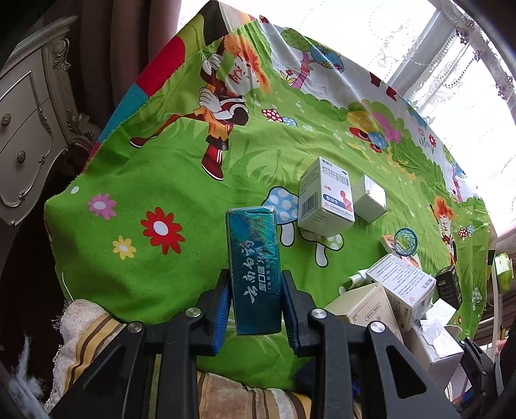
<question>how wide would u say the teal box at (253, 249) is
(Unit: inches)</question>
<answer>1.0in</answer>
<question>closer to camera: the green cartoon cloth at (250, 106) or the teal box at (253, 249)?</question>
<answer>The teal box</answer>
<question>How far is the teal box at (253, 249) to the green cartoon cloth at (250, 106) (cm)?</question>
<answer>24.7cm</answer>
